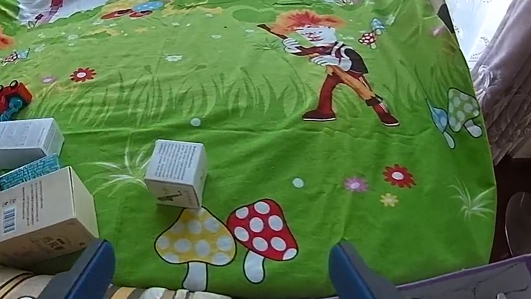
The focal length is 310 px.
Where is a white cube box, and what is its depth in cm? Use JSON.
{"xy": [177, 169], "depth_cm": 23.9}
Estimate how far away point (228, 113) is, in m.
0.326
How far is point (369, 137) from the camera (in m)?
0.304
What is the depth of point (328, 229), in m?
0.246
